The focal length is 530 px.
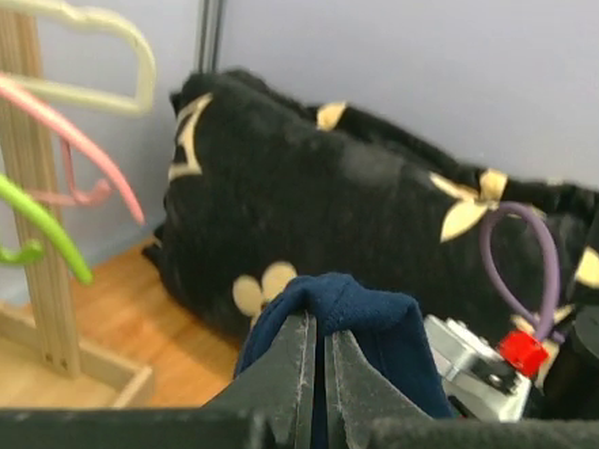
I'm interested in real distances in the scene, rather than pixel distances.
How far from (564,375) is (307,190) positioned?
373 mm

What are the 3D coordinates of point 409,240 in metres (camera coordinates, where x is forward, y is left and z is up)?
(0.578, -0.121, -0.018)

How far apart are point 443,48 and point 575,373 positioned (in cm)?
49.5

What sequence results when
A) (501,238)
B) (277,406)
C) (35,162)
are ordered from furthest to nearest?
1. (501,238)
2. (35,162)
3. (277,406)

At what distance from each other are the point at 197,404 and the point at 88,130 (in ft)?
1.36

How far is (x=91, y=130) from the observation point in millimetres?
782

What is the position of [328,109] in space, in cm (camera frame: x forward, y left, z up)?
(71.9, -3.9, 15.3)

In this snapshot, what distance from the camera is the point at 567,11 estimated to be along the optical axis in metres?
0.60

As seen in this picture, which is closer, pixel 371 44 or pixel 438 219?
pixel 438 219

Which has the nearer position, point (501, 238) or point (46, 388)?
point (501, 238)

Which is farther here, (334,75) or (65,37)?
(334,75)

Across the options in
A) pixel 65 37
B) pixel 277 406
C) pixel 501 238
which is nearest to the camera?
pixel 277 406

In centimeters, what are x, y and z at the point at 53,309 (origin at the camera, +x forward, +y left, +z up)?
(61.3, 28.2, -9.9)

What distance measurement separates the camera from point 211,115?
0.70 m

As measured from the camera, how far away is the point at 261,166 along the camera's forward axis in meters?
0.65

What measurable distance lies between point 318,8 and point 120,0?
26.6 centimetres

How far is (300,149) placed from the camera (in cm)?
65.9

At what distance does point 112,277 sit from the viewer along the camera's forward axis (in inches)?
33.28

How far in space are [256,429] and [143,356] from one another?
744 millimetres

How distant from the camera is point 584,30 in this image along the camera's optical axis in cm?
59.3

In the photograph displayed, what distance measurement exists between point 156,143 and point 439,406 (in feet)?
2.72

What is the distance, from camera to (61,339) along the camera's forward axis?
64.1 cm

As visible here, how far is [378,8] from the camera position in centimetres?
71.8
